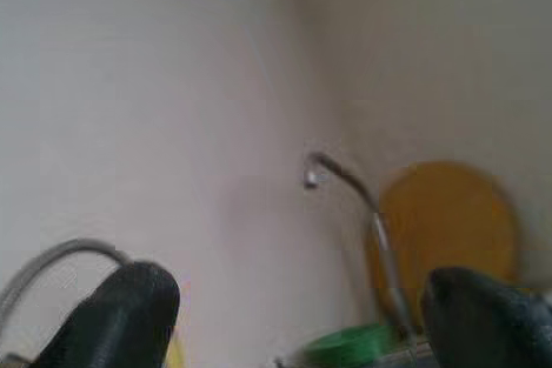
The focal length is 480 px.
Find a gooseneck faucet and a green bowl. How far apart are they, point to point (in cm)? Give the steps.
Gooseneck faucet: pixel (317, 160), depth ≈ 73.2 cm
Green bowl: pixel (351, 348), depth ≈ 71.8 cm
Difference across the image ≈ 28.6 cm
Depth difference = 73.2 − 71.8 = 1.4 cm
Total distance = √(difference across the image² + depth difference²) = √(28.6² + 1.4²) = 28.6 cm
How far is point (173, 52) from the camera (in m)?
0.855
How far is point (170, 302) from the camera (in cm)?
9.7
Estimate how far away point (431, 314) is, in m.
0.099
